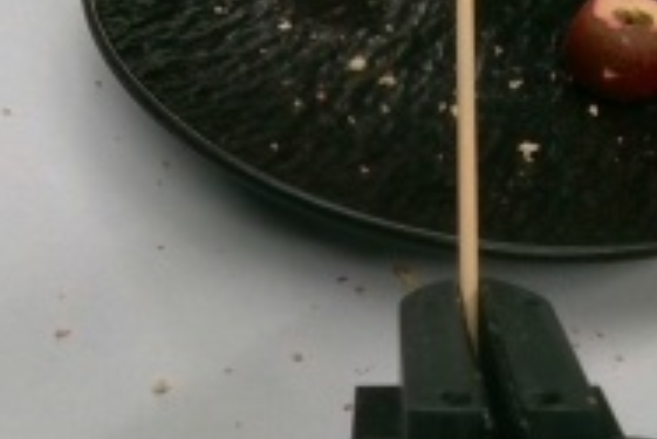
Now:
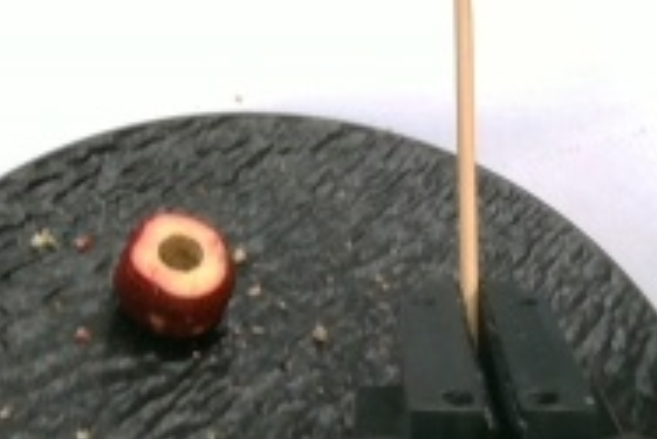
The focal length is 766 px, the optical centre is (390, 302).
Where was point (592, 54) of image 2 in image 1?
out of view
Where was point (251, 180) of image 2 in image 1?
out of view
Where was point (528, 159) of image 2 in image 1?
out of view
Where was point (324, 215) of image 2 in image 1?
out of view
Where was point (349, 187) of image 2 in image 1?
out of view
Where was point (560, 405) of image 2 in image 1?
on the gripper
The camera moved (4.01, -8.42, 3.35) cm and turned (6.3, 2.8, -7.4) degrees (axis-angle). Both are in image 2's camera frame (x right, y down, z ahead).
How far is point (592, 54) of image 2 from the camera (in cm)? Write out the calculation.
In image 1: out of view, so can't triangulate
Depth ≈ 37.8 cm
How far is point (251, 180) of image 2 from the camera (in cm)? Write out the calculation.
In image 1: out of view, so can't triangulate
Depth ≈ 23.4 cm
